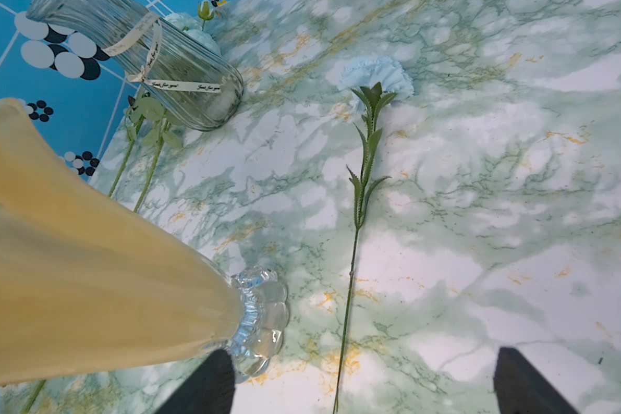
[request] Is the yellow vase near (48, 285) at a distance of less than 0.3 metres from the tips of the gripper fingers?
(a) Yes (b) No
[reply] (a)
